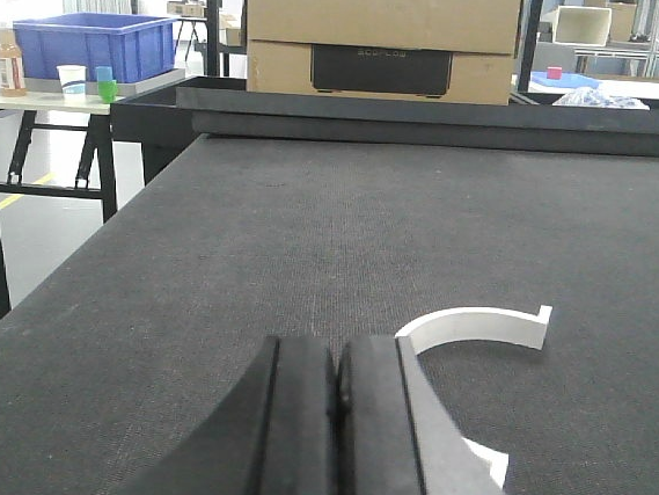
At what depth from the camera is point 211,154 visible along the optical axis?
0.88 metres

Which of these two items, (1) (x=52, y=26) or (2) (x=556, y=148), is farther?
(1) (x=52, y=26)

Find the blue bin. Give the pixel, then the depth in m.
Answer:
(89, 46), 1.453 m

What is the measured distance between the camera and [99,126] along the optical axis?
1.36m

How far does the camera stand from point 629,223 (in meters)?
0.67

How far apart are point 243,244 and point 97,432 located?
0.893 feet

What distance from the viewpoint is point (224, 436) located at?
0.253 ft

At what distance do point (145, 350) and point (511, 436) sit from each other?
23.7 cm

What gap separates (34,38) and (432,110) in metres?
1.11

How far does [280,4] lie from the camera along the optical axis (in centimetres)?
93.0

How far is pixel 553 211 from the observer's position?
27.62 inches

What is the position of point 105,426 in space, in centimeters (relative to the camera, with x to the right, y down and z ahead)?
(-12.3, 9.8, 32.5)

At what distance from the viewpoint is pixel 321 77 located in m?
0.97

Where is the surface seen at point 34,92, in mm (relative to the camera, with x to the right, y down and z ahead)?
(-760, -400, 1463)

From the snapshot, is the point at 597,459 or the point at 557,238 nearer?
the point at 597,459

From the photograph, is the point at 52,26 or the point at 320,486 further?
the point at 52,26

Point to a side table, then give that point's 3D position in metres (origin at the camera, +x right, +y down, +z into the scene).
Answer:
(26, 101), at (-0.741, -0.357, 1.388)

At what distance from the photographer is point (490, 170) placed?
0.85m

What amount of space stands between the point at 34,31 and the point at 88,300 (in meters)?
1.30
